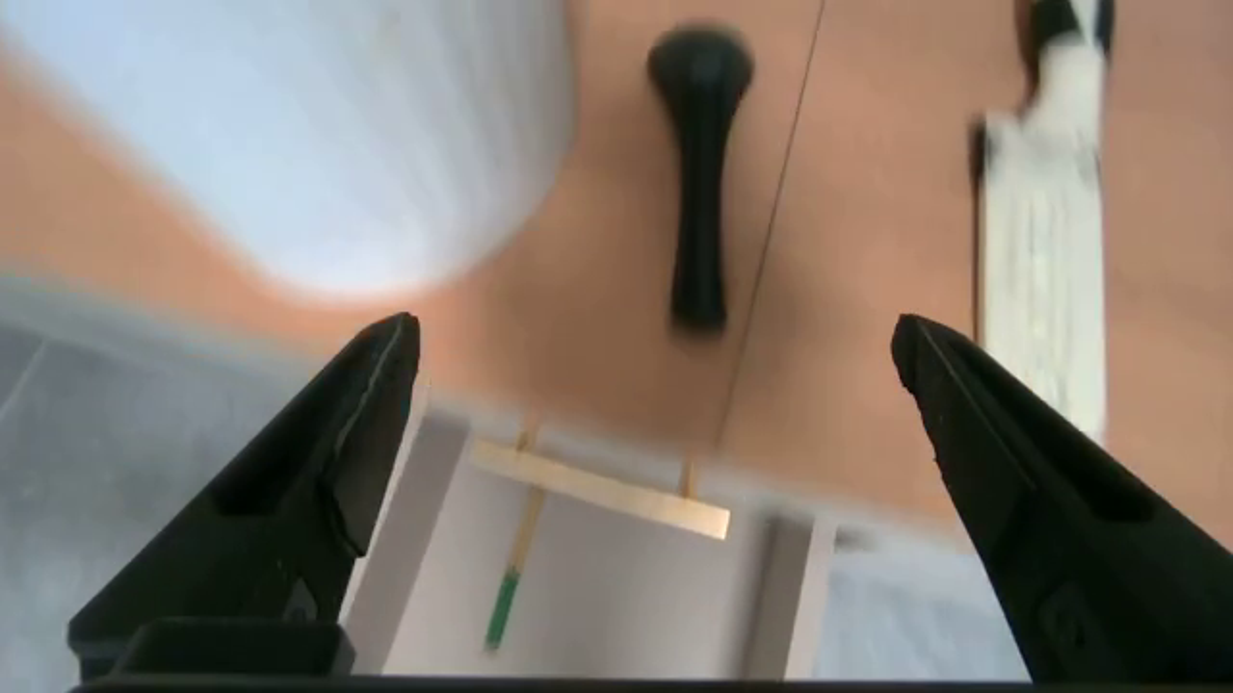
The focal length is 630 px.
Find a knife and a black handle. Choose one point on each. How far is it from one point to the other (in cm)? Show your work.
Knife: at (1052, 251), depth ≈ 21.5 cm
Black handle: at (696, 174), depth ≈ 22.7 cm
Difference across the image ≈ 12.5 cm
Depth difference = 22.7 - 21.5 = 1.2 cm
Distance = √(difference across the image² + depth difference²) = √(12.5² + 1.2²) = 12.6 cm
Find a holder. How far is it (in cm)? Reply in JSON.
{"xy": [367, 133], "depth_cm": 17.2}
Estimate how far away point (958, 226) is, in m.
0.228
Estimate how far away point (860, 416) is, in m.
0.204
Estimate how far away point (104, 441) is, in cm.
100.1
